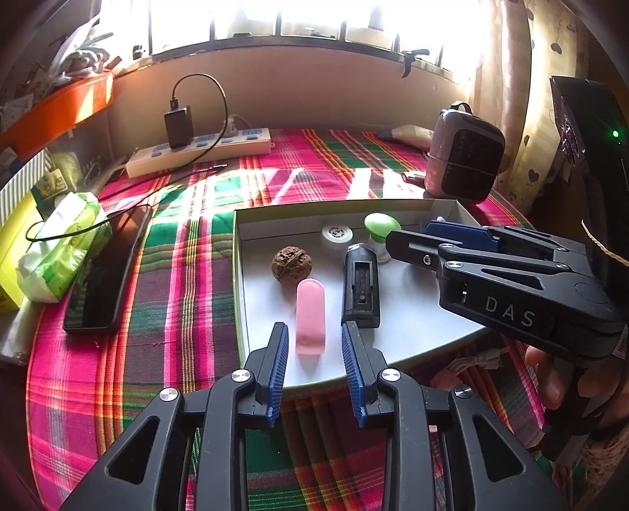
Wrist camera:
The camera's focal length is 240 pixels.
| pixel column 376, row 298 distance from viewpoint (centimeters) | 15.9 |
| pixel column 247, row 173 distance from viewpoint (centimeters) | 29.9 |
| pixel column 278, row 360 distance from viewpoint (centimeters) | 9.1 |
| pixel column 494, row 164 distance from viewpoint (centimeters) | 24.6 |
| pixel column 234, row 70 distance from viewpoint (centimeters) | 35.2 |
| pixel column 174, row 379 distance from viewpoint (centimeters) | 12.8 |
